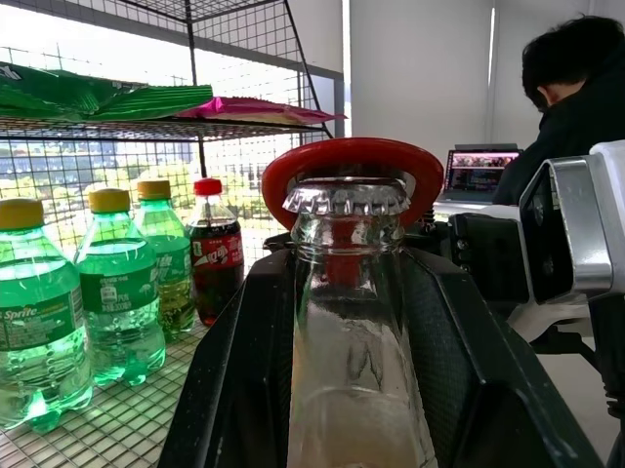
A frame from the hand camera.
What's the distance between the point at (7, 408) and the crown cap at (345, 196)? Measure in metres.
Estimated: 0.289 meters.
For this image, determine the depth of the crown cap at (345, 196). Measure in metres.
Maybe 0.082 meters.
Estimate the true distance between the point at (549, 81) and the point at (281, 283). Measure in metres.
Best guess: 1.110 meters.
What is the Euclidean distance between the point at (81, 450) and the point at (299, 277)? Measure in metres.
0.250 meters or so.
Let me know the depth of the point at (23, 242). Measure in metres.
I'd say 0.246 meters.
